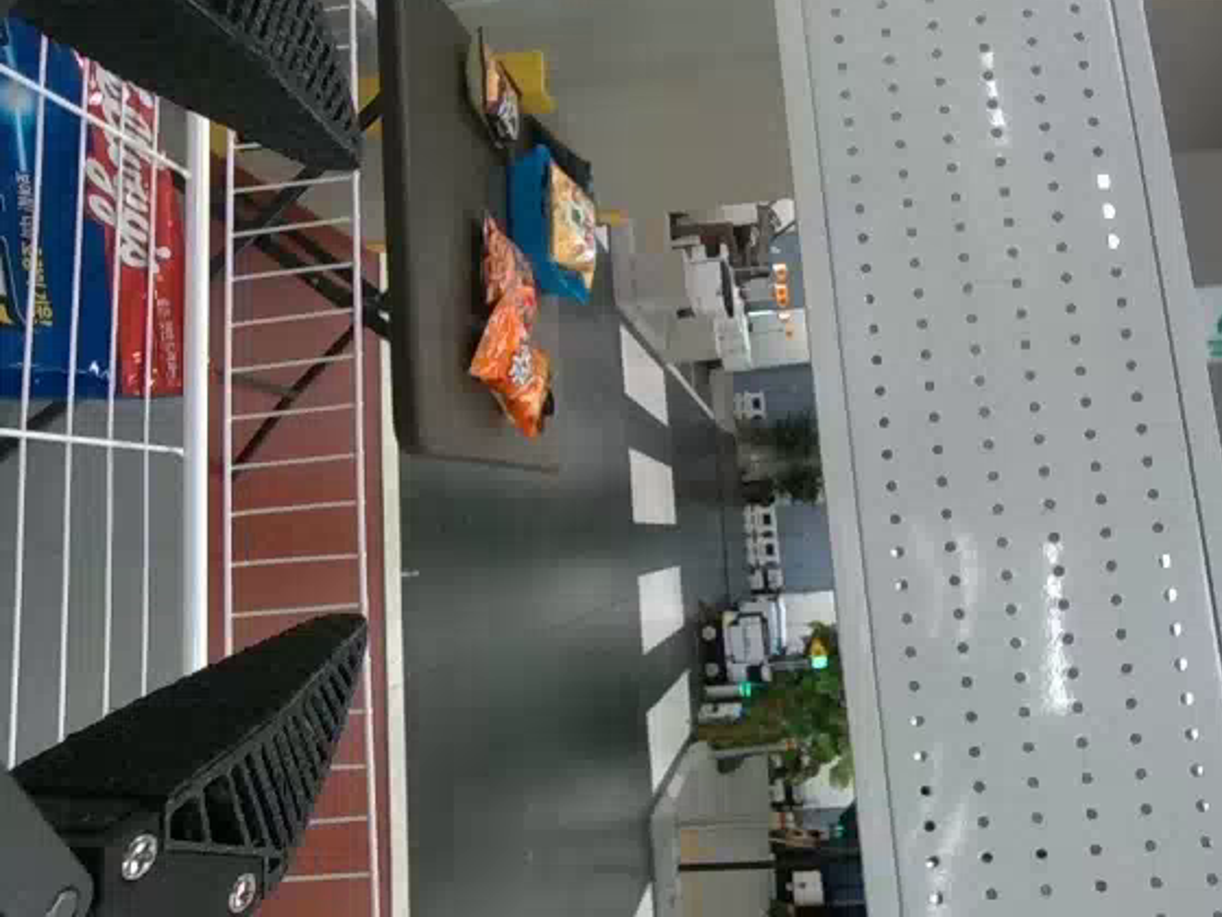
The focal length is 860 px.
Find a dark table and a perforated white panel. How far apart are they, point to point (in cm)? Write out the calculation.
Dark table: at (437, 328), depth: about 124.0 cm
Perforated white panel: at (1004, 418), depth: about 42.5 cm
Gap in the image plane: about 54.6 cm
Depth gap = 124.0 - 42.5 = 81.5 cm
Straight-line distance = sqrt(gap in the image plane^2 + depth gap^2) = sqrt(54.6^2 + 81.5^2) = 98.1 cm
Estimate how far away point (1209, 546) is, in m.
0.41
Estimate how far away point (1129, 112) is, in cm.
44.2
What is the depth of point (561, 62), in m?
1.79
